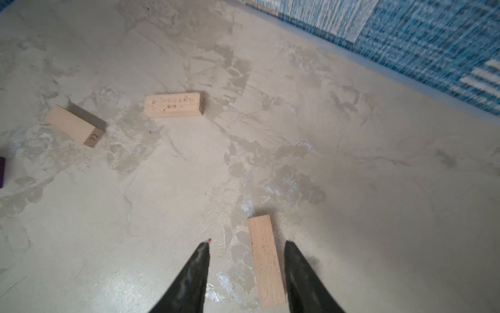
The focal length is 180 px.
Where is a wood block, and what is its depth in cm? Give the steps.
Pixel: (266, 265)
Endpoints: (253, 263), (278, 259)
Span in pixels = √((278 - 253)² + (263 - 259)²) = 25 px
True span ≈ 2.5 cm
Depth = focal length · true span / span in pixels = 180 · 2.5 / 25 = 18.0 cm
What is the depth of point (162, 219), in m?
0.204
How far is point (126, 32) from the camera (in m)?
0.292
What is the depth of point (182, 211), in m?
0.206
